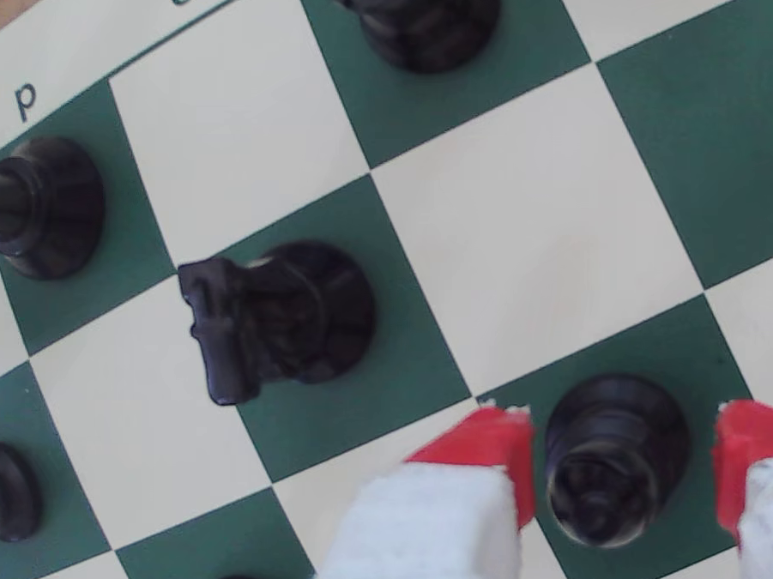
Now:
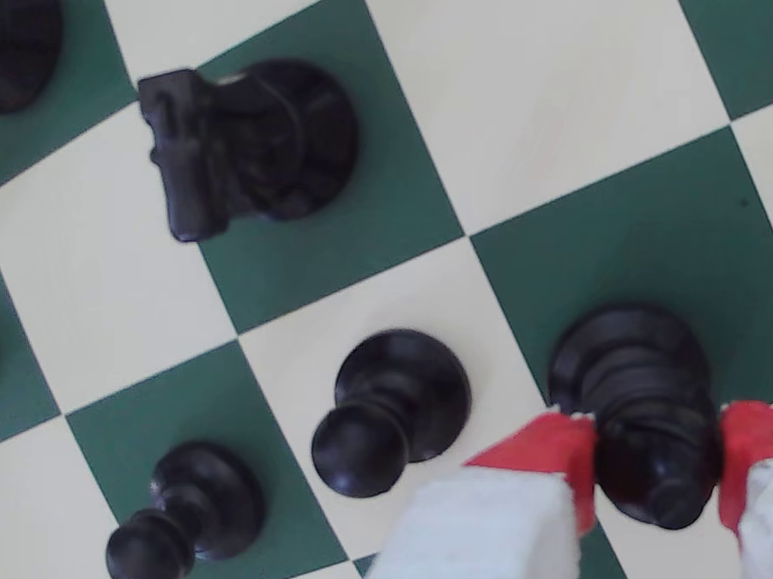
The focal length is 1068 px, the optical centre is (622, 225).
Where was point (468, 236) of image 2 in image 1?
[475, 397]
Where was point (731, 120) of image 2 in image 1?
[704, 289]
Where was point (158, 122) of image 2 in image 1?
[196, 303]
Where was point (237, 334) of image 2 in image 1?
[271, 482]
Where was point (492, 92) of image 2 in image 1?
[491, 270]
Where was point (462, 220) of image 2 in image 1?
[469, 383]
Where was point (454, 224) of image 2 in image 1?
[462, 386]
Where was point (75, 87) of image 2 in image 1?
[119, 257]
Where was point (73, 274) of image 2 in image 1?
[121, 427]
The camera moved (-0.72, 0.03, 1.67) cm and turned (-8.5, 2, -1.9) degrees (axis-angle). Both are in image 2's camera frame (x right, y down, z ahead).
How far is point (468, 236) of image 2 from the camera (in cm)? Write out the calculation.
Same point in image 1: (475, 397)
Lens distortion: small
Corrected for the turn = (475, 397) rotated by (8.5, -2, 1.9) degrees = (436, 232)
Disparity in x = 436 − 468 = -32 px
Pixels from centre = 436 − 622 = -186 px
Depth = (focal length × move right − pixels from centre × move ahead) ÷ disparity = (1068 × (-0.72) − (-186) × 1.67) ÷ (-32) = (-768.96 − (-310.62)) ÷ (-32) = -458.34 ÷ (-32) = 14.3 cm
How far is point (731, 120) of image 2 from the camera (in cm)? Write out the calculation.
Same point in image 1: (704, 289)
Lens distortion: small
Corrected for the turn = (704, 289) rotated by (8.5, -2, 1.9) degrees = (667, 132)
Disparity in x = 667 − 731 = -64 px
Pixels from centre = 667 − 622 = 45 px
Depth = (focal length × move right − pixels from centre × move ahead) ÷ disparity = (1068 × (-0.72) − 45 × 1.67) ÷ (-64) = (-768.96 − 75.15) ÷ (-64) = -844.11 ÷ (-64) = 13.2 cm
